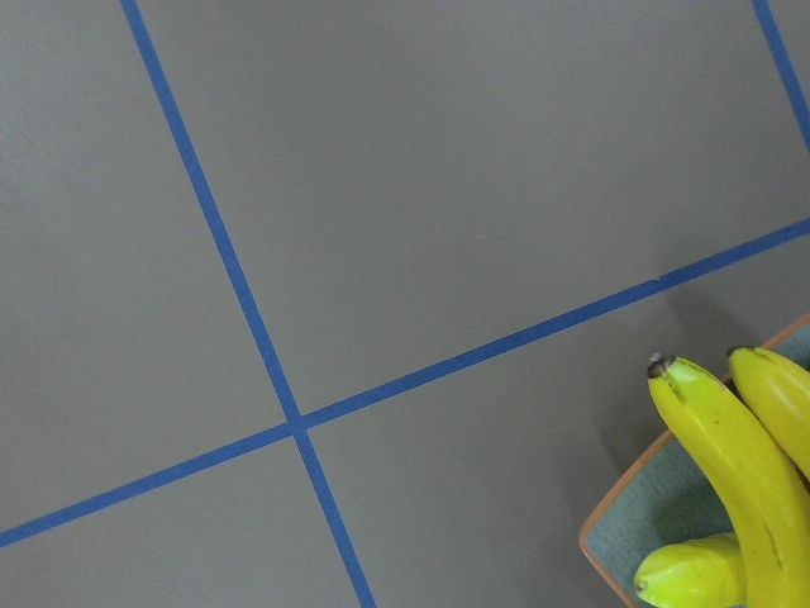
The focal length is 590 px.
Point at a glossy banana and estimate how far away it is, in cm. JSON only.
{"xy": [696, 573], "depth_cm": 33.7}
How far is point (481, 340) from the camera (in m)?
0.410
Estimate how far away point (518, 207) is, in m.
0.407
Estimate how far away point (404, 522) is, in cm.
41.4
